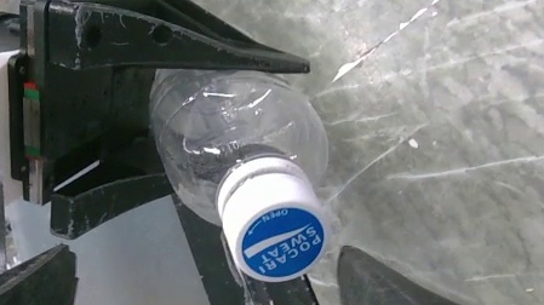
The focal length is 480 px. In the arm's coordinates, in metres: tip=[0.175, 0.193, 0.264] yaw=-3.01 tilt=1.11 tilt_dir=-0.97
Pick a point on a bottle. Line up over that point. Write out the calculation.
Bottle: pixel (240, 137)
Where the gripper would land: (459, 235)
Gap right in the image ≈ -0.007 m
Gap up in the image ≈ 0.041 m
Image right, in the arm's axes = (cos(yaw), sin(yaw)) = (cos(-3.01), sin(-3.01)) = (-0.991, -0.131)
Image up, in the arm's axes = (-sin(yaw), cos(yaw)) = (0.131, -0.991)
Move = gap right × image right + gap up × image up = -0.007 × (-0.991, -0.131) + 0.041 × (0.131, -0.991) = (0.012, -0.040) m
Goal = tip + move = (0.175, 0.193) + (0.012, -0.040) = (0.187, 0.153) m
Length of the move = √(0.012² + (-0.040)²) = 0.042 m
Lined up to begin with (within 0.02 m)? 0.042 ≥ 0.02, so no
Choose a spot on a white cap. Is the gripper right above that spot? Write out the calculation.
White cap: pixel (269, 207)
Where the gripper would land: (459, 235)
Gap right in the image ≈ 0.026 m (measured in the arm's xy plane; from this camera angle, the point appears left of the landing spot)
Gap up in the image ≈ 0.015 m
Image right, in the arm's axes = (cos(yaw), sin(yaw)) = (cos(-3.01), sin(-3.01)) = (-0.991, -0.131)
Image up, in the arm's axes = (-sin(yaw), cos(yaw)) = (0.131, -0.991)
Move = gap right × image right + gap up × image up = 0.026 × (-0.991, -0.131) + 0.015 × (0.131, -0.991) = (-0.024, -0.018) m
Goal = tip + move = (0.175, 0.193) + (-0.024, -0.018) = (0.151, 0.175) m
Length of the move = √((-0.024)² + (-0.018)²) = 0.030 m
Lined up (within 0.02 m)? 0.030 ≥ 0.02, so no
